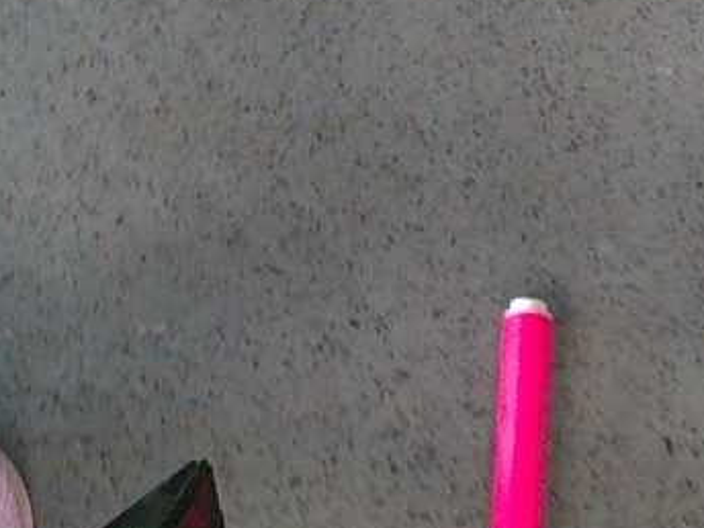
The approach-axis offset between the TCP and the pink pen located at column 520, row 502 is 3.9 in.
